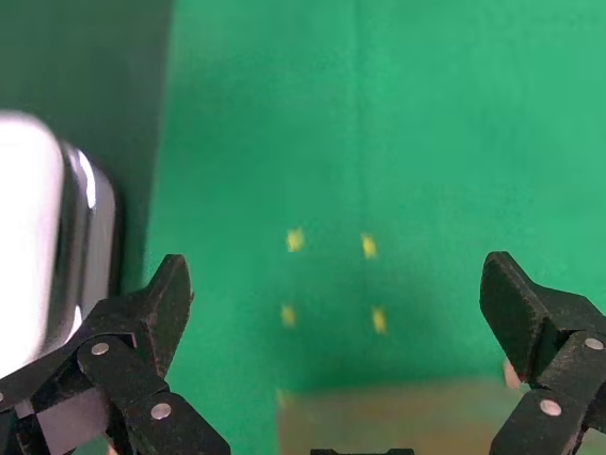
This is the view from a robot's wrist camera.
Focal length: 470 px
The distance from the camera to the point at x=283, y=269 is 40.5 centimeters.
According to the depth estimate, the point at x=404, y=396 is 37.9 centimeters from the camera.
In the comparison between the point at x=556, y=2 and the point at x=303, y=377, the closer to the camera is the point at x=303, y=377.
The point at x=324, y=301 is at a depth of 39.8 centimeters.
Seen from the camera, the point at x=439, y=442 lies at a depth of 36.8 centimeters.
